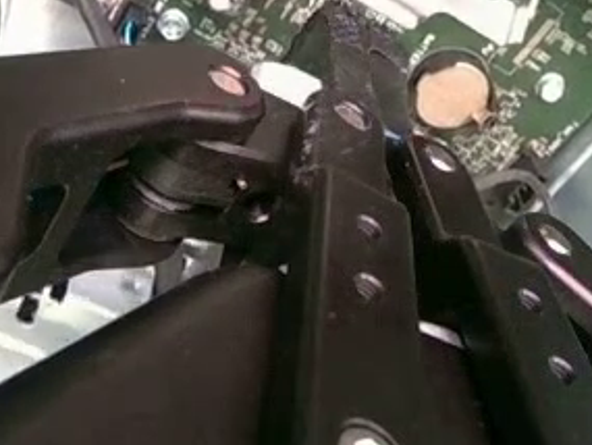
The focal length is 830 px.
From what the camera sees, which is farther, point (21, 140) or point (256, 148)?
point (256, 148)

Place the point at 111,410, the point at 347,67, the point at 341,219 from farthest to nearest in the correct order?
the point at 347,67 → the point at 341,219 → the point at 111,410

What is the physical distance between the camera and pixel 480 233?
11.4 cm

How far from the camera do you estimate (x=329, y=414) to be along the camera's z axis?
0.067 meters

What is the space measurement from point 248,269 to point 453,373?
25 mm

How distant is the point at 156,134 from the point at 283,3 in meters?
0.111

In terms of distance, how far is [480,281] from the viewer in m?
0.097

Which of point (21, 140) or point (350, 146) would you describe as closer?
point (21, 140)

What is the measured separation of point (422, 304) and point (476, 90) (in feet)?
0.387

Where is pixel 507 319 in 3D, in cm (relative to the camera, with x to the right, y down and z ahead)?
(2.3, 1.0, 9.1)

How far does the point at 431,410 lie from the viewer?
0.073 meters

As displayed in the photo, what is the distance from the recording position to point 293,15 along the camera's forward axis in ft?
0.666

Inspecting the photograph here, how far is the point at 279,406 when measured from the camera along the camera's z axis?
7.0 cm

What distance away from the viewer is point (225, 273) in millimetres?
87

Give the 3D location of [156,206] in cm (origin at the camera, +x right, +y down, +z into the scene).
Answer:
(-1.8, -0.2, 10.9)

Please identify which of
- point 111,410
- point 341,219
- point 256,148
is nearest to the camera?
point 111,410

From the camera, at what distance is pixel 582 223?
8.58 inches

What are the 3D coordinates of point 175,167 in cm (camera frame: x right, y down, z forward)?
(-1.6, -0.7, 10.7)

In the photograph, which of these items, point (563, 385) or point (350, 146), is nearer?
point (563, 385)

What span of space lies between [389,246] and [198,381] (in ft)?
0.098

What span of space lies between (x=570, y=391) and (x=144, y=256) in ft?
0.175

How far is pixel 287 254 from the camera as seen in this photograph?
0.301 ft

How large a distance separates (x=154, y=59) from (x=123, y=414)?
0.181ft
